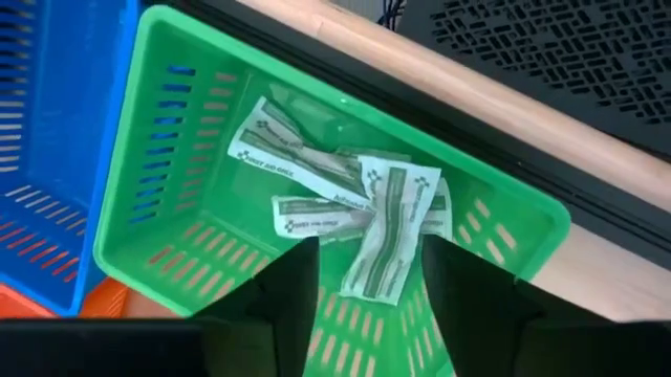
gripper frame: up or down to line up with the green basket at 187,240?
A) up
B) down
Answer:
B
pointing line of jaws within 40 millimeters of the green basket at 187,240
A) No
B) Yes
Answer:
A
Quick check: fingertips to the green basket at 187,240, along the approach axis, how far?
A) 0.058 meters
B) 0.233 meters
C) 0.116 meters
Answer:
A
